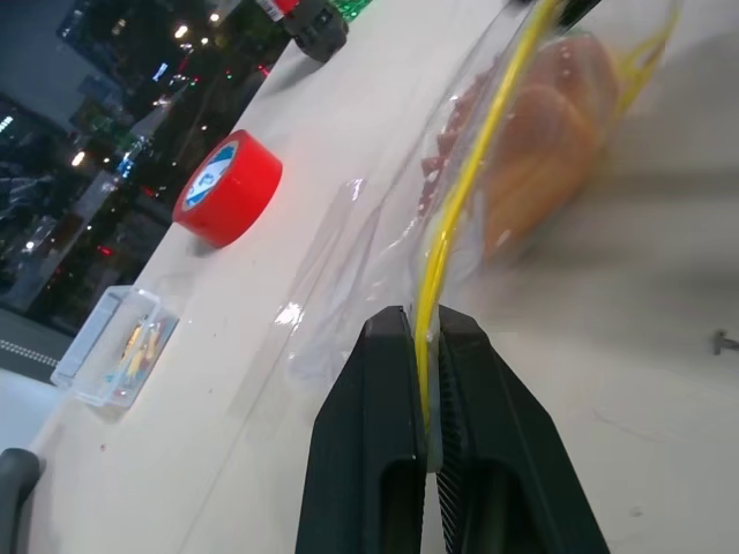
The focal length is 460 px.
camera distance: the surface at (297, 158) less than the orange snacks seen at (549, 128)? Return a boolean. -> false
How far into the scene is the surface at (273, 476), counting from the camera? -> roughly 21.5 cm
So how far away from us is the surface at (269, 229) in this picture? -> roughly 38.1 cm
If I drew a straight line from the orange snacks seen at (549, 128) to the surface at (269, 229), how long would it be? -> roughly 26.5 cm
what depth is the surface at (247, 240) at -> roughly 39.9 cm
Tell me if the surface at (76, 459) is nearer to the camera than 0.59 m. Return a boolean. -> true
